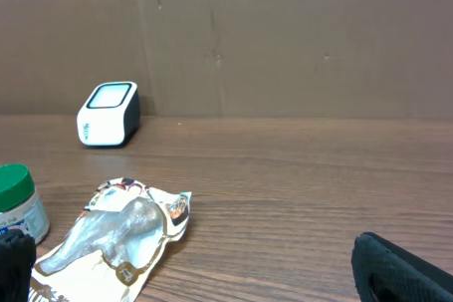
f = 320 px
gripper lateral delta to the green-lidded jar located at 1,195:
0.205 m left
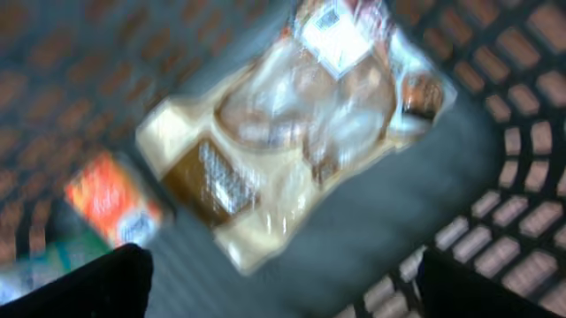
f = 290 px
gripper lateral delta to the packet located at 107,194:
0.143 m left
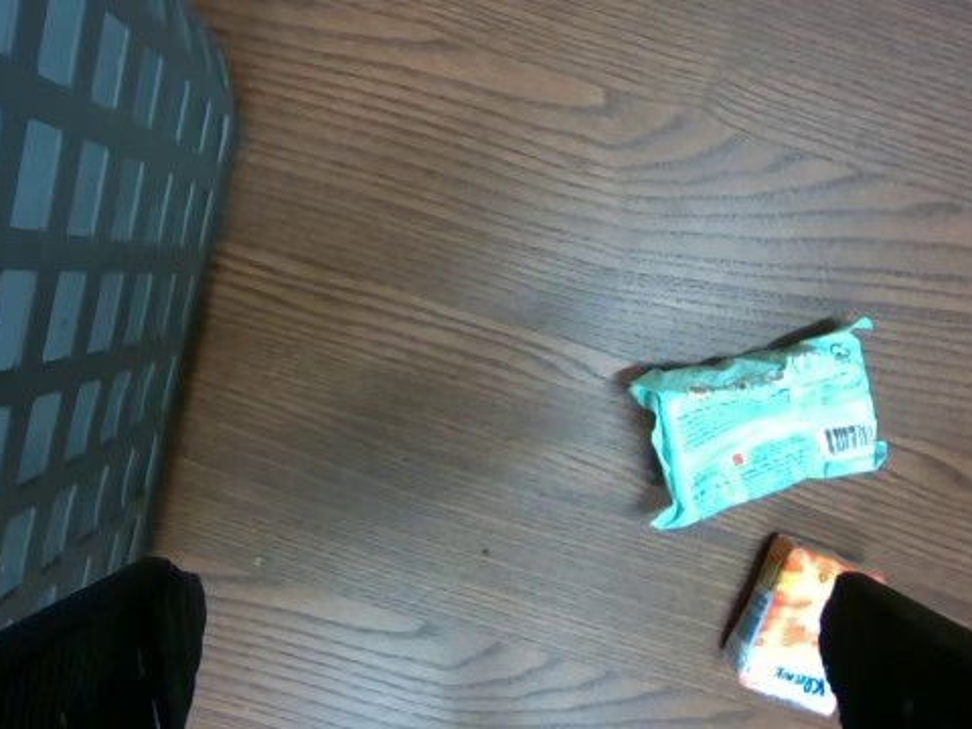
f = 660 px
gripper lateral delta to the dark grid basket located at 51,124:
0.112 m left
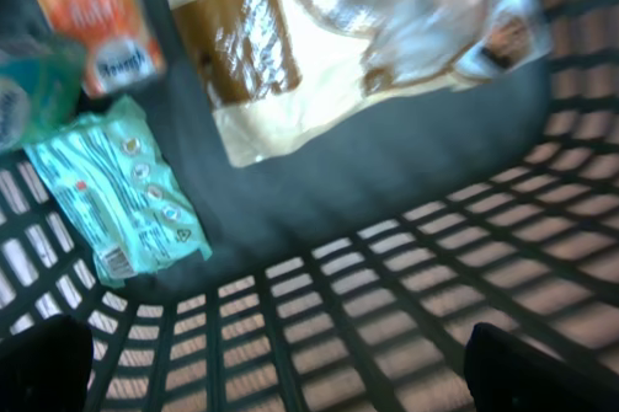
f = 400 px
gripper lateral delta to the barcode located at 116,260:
0.107 m left
